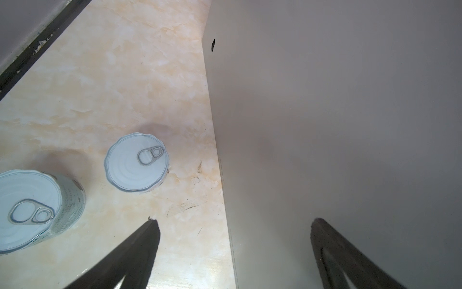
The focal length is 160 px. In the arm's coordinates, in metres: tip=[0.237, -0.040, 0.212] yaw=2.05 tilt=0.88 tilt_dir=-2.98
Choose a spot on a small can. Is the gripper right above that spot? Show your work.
Small can: pixel (137, 160)
Going straight down, the gripper lands at: (189, 211)
Gap right in the picture ≈ -0.079 m
Gap up in the picture ≈ 0.063 m
Picture right, in the arm's axes = (cos(yaw), sin(yaw)) = (cos(2.05), sin(2.05)) = (-0.461, 0.887)
Picture up, in the arm's axes = (-sin(yaw), cos(yaw)) = (-0.887, -0.461)
Move = gap right × picture right + gap up × picture up = -0.079 × (-0.461, 0.887) + 0.063 × (-0.887, -0.461) = (-0.019, -0.099) m
New position = tip + move = (0.237, -0.040) + (-0.019, -0.099) = (0.218, -0.139) m
Distance to move = √((-0.019)² + (-0.099)²) = 0.101 m
Lined up (within 0.02 m)? 0.101 ≥ 0.02, so no
